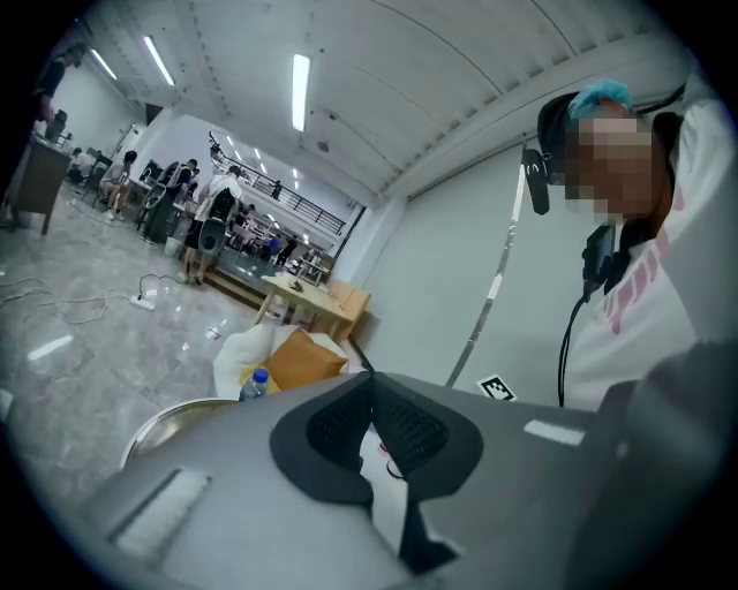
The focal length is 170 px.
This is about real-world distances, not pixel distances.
| distance between the point at (431, 134) and the point at (449, 275) | 176 centimeters |
| the point at (382, 363) or the point at (449, 275) in front | The point at (449, 275) |
| the point at (431, 134) or the point at (257, 174) farther away | The point at (257, 174) |
| the point at (286, 377) camera depth | 91 centimeters |
